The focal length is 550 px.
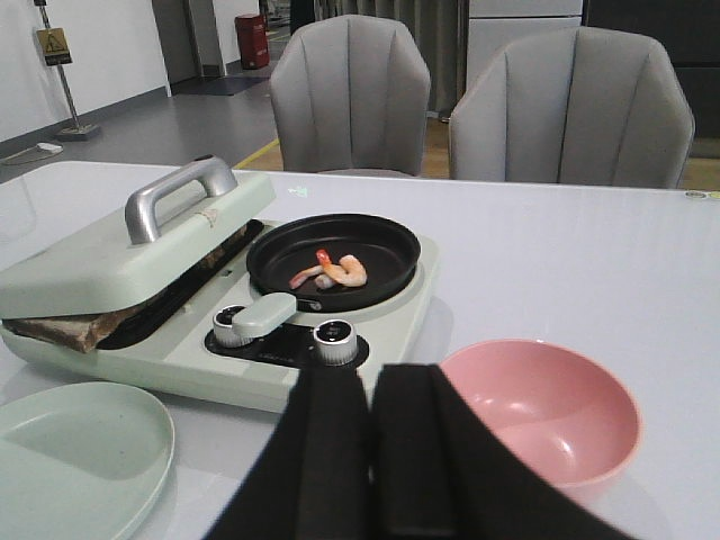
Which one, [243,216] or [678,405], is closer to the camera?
[678,405]

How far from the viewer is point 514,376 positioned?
428 millimetres

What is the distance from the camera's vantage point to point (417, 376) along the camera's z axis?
0.350ft

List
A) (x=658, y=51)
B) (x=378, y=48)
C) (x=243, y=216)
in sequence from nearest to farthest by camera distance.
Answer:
(x=243, y=216) → (x=658, y=51) → (x=378, y=48)

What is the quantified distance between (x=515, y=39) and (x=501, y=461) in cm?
131.8

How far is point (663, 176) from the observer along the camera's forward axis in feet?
3.589

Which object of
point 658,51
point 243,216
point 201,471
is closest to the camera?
point 201,471

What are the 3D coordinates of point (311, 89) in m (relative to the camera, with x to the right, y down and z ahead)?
(-0.144, -0.525, 1.741)

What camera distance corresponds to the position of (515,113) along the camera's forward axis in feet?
4.095

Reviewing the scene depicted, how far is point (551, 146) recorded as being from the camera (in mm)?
1261

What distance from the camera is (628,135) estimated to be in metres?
1.154

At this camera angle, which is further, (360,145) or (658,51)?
(360,145)

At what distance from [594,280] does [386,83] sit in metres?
1.260

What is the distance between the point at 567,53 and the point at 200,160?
3.261ft

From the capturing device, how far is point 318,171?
1.834 meters

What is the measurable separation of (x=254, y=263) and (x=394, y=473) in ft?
1.465

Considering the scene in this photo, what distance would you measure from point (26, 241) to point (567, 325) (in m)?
0.709

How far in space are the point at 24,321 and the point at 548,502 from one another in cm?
48.3

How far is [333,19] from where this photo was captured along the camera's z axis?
1741 mm

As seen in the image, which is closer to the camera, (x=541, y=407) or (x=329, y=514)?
(x=329, y=514)

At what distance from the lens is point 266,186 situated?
0.580m

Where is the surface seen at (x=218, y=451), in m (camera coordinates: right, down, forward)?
(-0.103, 0.145, 0.414)

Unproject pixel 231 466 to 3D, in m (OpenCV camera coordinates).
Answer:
(-0.091, 0.151, 0.401)
